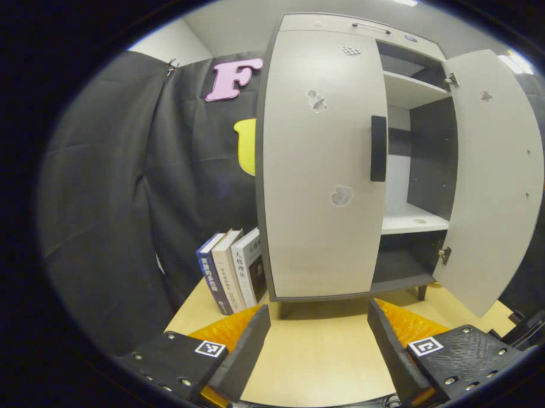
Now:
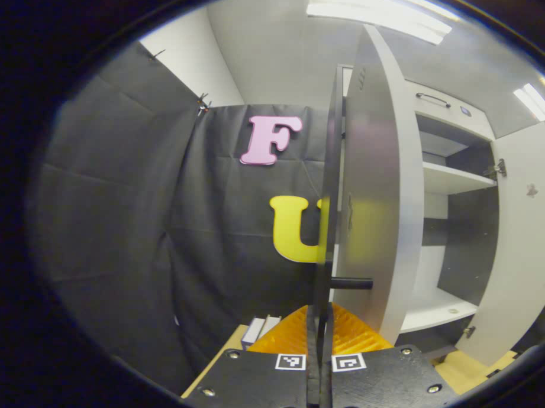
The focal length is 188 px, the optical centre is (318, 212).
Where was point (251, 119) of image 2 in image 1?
[216, 66]
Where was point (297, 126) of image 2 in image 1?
[259, 64]
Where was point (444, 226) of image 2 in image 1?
[408, 137]
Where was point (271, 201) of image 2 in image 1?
[235, 126]
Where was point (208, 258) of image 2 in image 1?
[183, 189]
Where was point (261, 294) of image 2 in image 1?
[233, 215]
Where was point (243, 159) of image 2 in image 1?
[208, 98]
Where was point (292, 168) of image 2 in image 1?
[254, 97]
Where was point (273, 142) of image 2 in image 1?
[235, 80]
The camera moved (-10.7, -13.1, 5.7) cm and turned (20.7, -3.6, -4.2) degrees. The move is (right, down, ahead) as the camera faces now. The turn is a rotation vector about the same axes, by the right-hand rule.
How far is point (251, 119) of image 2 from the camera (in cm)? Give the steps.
In image 1: (216, 66)
Lens distortion: too large to triangulate
Estimated depth ≈ 89.9 cm
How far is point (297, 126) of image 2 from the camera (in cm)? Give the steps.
In image 1: (259, 64)
Lens distortion: too large to triangulate
Estimated depth ≈ 96.6 cm
